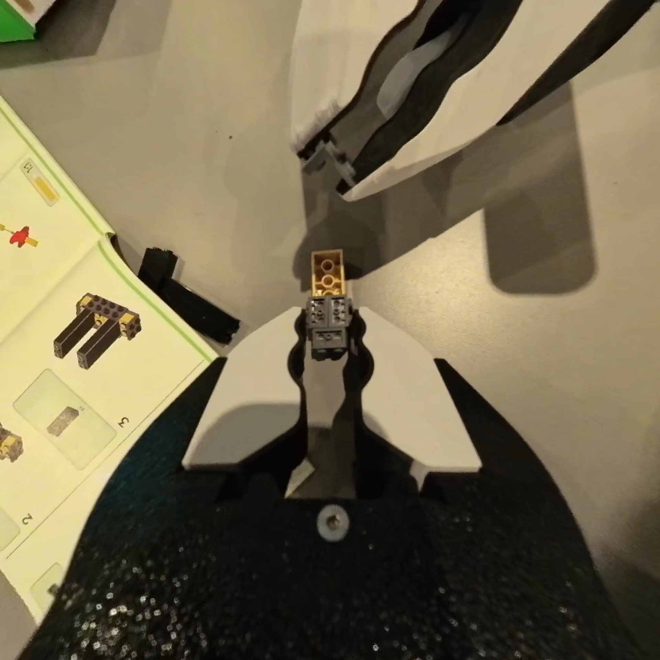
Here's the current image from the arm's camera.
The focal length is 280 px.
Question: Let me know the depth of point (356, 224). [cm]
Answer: 15.4 cm

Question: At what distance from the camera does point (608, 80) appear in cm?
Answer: 14.1 cm

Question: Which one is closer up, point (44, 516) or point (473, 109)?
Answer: point (473, 109)

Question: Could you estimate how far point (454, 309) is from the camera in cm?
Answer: 14.0 cm

